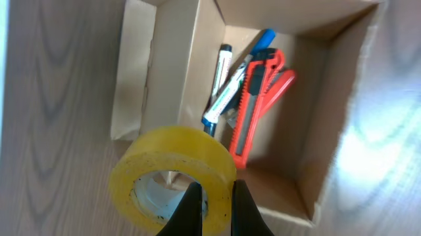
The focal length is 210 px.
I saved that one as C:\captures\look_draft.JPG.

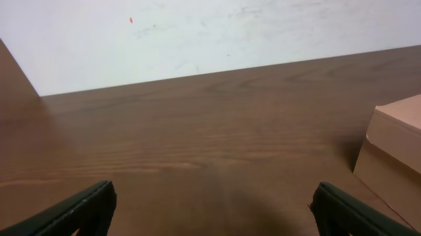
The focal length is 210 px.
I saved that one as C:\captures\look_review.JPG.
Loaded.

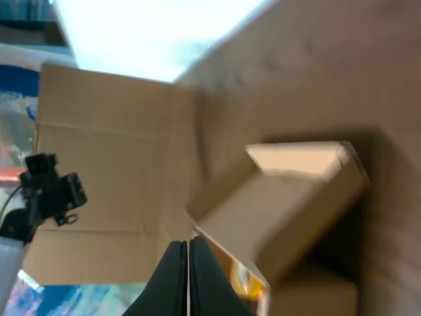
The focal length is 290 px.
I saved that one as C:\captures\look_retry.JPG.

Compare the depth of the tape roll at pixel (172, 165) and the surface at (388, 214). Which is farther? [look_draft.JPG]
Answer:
the surface at (388, 214)
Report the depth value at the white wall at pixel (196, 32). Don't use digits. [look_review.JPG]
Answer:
fifty-four centimetres
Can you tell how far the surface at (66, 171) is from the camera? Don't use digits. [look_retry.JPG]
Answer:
one hundred one centimetres
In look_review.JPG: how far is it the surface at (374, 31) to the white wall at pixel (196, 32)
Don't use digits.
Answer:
forty-five centimetres
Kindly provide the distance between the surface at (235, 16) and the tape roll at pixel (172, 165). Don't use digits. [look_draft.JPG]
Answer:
twenty-one centimetres
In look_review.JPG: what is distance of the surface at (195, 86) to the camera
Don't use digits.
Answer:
fifty-five centimetres
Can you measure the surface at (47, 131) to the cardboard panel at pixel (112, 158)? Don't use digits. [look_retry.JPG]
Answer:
twenty-five centimetres
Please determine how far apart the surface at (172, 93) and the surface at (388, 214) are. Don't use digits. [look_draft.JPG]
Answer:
thirty centimetres
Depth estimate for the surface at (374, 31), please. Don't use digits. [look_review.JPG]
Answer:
fifty-four centimetres
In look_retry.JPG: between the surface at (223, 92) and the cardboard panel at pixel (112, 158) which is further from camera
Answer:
the cardboard panel at pixel (112, 158)
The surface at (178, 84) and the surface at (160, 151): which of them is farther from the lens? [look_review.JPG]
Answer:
the surface at (178, 84)
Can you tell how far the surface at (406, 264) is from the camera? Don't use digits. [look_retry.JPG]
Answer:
twenty-four centimetres
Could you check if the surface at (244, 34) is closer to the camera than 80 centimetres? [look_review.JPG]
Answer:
yes
